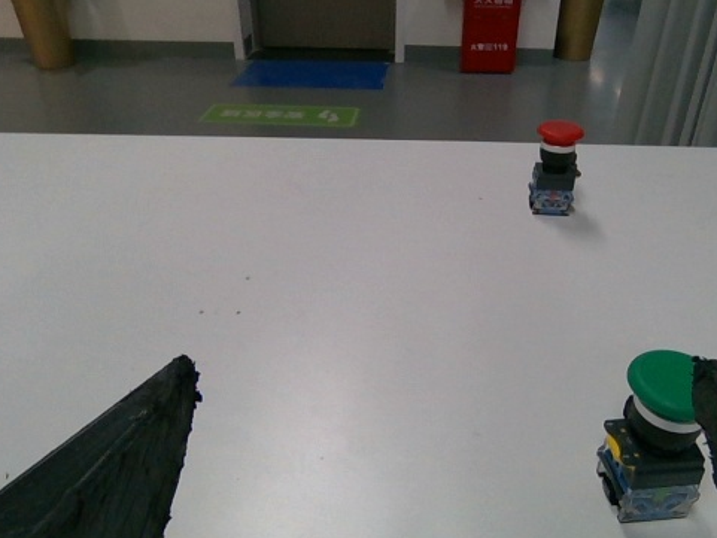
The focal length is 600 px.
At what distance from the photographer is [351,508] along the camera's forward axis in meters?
0.278

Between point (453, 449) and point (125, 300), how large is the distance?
0.814 ft

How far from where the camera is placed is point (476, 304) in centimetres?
40.6

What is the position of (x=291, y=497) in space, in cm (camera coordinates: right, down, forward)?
(-3.1, 10.7, 28.4)

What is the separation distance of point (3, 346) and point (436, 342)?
0.270 m

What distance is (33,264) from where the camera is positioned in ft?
1.509

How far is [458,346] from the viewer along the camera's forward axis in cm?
36.9

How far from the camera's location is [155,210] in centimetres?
52.9

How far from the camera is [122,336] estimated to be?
385mm

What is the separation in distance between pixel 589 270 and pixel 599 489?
19.5 centimetres

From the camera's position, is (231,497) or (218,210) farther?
(218,210)

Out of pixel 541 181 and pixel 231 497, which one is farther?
pixel 541 181

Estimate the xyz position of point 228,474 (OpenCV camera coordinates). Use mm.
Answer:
(-63, 100, 295)

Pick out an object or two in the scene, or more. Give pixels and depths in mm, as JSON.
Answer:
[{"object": "red button", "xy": [555, 167], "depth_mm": 485}, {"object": "green button", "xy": [659, 437], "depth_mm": 235}]

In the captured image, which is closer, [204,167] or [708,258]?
[708,258]

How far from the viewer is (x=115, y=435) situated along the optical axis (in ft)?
0.258

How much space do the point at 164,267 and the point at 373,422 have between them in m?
0.218

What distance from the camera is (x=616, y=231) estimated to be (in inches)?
19.01
